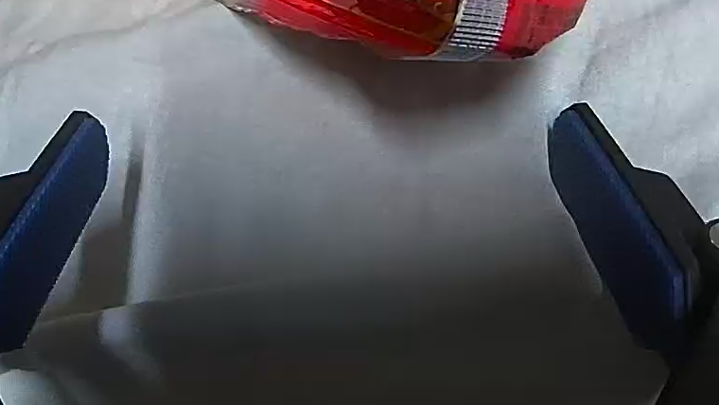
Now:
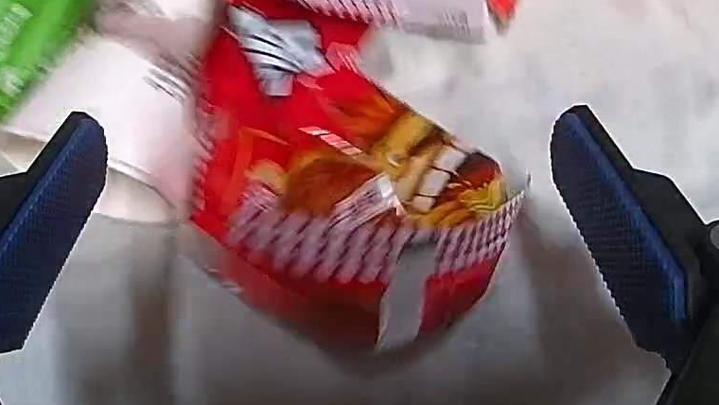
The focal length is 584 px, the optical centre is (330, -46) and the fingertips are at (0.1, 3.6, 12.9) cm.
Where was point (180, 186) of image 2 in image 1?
out of view
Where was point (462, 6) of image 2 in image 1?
out of view
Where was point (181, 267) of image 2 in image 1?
[232, 17]
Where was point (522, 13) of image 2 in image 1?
out of view
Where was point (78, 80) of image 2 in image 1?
out of view
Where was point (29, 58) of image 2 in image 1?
out of view
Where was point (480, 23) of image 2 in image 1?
out of view
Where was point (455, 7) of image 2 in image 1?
out of view
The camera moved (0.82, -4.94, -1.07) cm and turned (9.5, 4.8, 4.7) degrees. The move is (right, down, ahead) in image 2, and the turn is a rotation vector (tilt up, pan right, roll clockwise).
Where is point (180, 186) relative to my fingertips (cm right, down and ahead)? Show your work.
In image 1: out of view, so can't triangulate
Estimated depth ≈ 16.0 cm
Right of the camera ≈ -4.5 cm
Down from the camera ≈ 6.9 cm
Offset = (right, down, depth) - fingertips = (-4.5, 6.9, 16.0) - (0.1, 3.6, 12.9) = (-4.6, 3.3, 3.1) cm
Between the fingers? no
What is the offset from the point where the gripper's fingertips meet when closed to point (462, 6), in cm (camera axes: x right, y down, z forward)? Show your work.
In image 1: out of view, so can't triangulate
Estimated depth ≈ 18.6 cm
Right of the camera = (x - centre x) × depth / focal length = (462 - 330) × 18.6 / 584 = 4.2 cm
Down from the camera = (y - centre y) × depth / focal length = (6 - (-46)) × 18.6 / 584 = 1.7 cm
Offset = (right, down, depth) - fingertips = (4.2, 1.7, 18.6) - (0.1, 3.6, 12.9) = (4.1, -1.9, 5.7) cm
Between the fingers? no
